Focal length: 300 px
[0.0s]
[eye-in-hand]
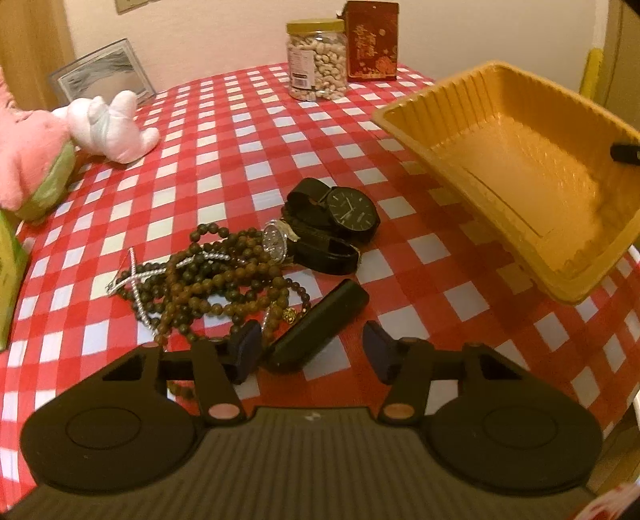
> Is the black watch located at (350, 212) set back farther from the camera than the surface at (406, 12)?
no
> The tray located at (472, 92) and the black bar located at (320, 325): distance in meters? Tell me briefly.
0.318 meters or so.
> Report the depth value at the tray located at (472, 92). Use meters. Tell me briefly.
Maybe 0.279 meters.
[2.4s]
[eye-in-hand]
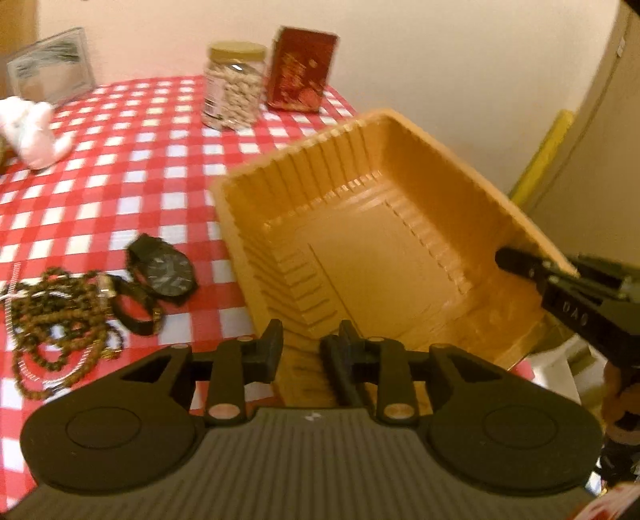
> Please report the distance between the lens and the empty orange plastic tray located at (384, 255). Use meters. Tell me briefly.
About 0.275 meters.
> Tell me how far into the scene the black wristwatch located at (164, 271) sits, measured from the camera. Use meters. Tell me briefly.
About 0.224 meters from the camera.
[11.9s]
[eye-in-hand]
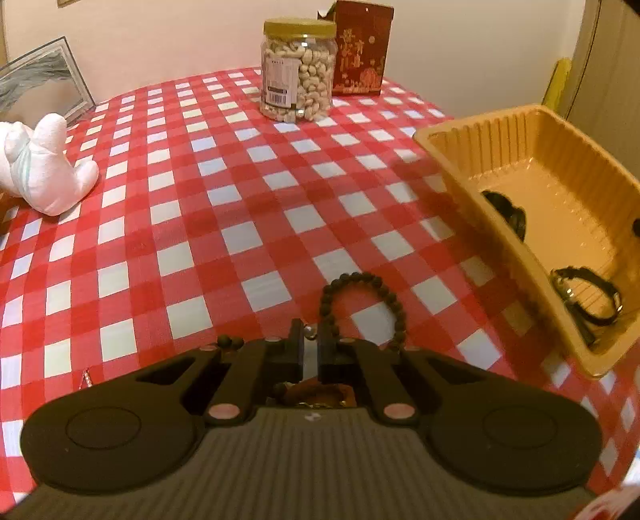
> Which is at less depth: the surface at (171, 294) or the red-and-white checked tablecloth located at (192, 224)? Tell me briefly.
Closer: the surface at (171, 294)
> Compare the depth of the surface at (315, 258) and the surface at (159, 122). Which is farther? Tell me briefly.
Farther: the surface at (159, 122)
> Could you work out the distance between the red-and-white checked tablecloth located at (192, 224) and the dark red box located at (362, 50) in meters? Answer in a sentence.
I'd say 0.377 meters.
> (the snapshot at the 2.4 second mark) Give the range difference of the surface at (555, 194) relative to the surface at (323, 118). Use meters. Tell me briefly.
0.543 meters, approximately.
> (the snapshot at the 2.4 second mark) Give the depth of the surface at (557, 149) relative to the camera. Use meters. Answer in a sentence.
I'd estimate 0.996 meters.
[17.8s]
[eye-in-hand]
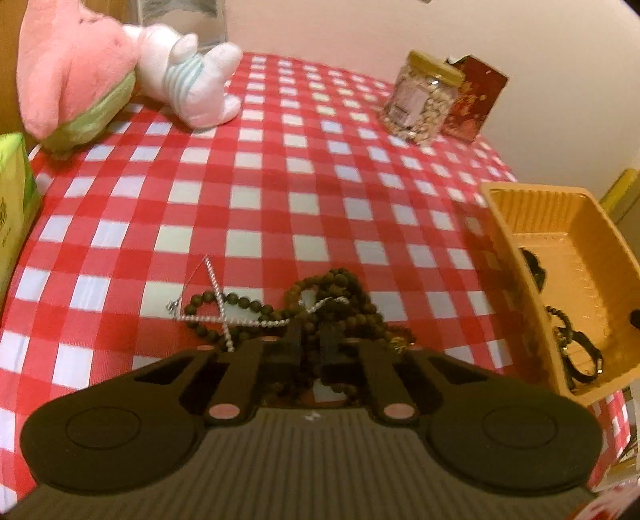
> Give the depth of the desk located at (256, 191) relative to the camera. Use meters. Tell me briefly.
About 0.264 meters.
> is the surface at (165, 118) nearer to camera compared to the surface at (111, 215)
no
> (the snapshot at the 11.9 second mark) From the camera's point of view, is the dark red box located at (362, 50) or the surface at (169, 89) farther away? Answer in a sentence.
I think the surface at (169, 89).
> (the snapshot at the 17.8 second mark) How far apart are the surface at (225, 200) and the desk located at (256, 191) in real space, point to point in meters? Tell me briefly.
roughly 0.031 meters
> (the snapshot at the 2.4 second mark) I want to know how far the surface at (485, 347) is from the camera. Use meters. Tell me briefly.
About 0.197 meters.
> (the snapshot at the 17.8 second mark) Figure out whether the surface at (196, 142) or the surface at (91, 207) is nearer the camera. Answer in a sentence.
The surface at (91, 207) is nearer.
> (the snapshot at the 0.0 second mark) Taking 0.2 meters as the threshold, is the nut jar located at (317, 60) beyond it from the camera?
yes
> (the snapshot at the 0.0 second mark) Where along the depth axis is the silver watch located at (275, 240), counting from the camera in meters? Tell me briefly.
Around 0.208 meters.
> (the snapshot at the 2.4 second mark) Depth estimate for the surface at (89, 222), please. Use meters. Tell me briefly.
Roughly 0.264 meters.
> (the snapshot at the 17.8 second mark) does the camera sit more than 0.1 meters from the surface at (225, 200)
yes
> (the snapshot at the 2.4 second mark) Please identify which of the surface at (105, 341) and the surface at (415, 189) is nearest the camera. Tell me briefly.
The surface at (105, 341), it seems.
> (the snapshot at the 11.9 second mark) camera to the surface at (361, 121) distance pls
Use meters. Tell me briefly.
Around 0.381 meters.
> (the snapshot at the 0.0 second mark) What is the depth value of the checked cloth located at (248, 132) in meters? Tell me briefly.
Approximately 0.374 meters.
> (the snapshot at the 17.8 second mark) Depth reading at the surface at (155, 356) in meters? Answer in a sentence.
Its depth is about 0.151 meters.
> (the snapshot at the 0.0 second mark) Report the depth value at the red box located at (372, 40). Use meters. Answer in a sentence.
The depth is 0.438 meters.
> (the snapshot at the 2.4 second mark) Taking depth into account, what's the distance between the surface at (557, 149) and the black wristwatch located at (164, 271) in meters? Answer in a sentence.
That's roughly 1.587 meters.
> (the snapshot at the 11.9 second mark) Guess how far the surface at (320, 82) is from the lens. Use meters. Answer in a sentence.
The camera is 0.333 meters from the surface at (320, 82).
